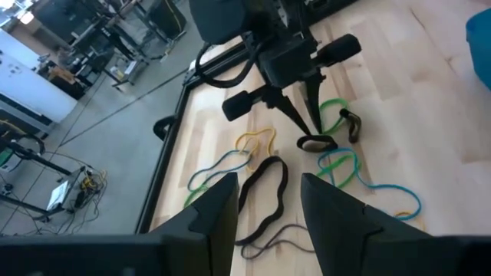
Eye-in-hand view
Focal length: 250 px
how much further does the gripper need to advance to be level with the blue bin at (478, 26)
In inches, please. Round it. 8 inches
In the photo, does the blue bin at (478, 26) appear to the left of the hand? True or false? false
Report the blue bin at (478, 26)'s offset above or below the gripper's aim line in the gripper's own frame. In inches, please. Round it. up by 3 inches
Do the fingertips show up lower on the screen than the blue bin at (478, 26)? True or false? true
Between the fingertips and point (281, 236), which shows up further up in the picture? the fingertips
